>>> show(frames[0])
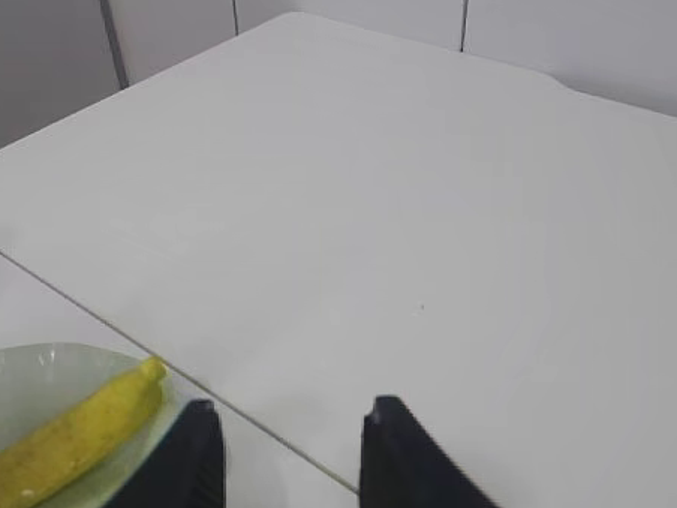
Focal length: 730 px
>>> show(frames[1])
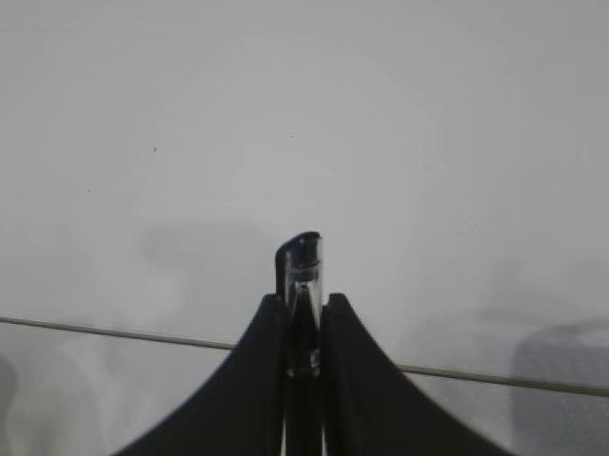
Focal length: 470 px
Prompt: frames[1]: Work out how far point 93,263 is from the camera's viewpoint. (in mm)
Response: 331 millimeters

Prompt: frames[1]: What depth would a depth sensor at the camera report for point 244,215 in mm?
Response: 353 millimeters

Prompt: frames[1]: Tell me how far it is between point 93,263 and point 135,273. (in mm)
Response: 32 millimeters

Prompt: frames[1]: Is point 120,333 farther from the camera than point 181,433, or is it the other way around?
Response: point 120,333

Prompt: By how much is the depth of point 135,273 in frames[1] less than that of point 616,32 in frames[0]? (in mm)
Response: 512 millimeters

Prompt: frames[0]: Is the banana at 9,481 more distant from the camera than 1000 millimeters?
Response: no

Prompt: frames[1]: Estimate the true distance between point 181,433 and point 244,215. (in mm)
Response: 292 millimeters

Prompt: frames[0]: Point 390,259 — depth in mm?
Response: 630 millimeters

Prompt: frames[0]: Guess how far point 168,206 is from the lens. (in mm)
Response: 706 millimeters

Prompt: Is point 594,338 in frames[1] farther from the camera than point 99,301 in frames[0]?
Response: no

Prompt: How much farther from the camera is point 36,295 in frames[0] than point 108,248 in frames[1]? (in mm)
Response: 266 millimeters

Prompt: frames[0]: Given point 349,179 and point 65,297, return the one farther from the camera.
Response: point 349,179

